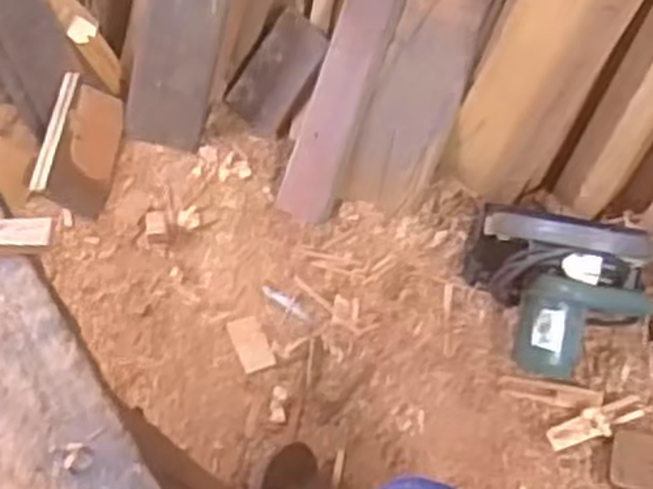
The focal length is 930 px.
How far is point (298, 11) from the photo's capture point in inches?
56.88

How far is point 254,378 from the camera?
1320 mm

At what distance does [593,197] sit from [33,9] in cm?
88.0

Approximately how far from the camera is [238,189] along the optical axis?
145.8 centimetres

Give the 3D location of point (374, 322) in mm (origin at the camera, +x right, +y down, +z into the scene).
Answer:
(69, 111, 1367)

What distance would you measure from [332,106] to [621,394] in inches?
22.86

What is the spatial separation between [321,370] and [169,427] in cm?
22.4

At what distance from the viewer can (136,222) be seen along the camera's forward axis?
4.607ft

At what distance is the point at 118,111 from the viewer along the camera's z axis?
4.679ft

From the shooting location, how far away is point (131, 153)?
1.45 m

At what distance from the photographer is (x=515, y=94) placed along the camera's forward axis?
1.29 metres

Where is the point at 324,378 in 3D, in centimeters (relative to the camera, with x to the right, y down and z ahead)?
(-0.3, 18.6, 132.5)

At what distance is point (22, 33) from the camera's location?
1.34 metres

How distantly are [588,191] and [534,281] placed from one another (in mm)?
219

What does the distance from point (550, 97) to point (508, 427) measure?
456mm

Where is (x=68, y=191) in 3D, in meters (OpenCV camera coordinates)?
(-0.385, -0.082, 1.382)

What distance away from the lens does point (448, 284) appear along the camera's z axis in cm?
139.3
